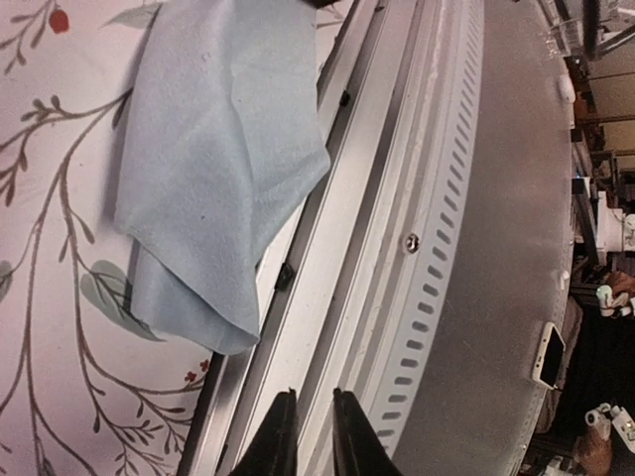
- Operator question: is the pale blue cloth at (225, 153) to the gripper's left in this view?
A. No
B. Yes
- B
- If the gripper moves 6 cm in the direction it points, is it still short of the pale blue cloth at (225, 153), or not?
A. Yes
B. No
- B
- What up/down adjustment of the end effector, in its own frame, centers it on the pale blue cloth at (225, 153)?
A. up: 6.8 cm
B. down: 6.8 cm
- A
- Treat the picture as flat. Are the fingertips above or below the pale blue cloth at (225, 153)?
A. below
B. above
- A
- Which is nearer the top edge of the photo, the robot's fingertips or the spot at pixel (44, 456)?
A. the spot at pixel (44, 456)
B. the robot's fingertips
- B
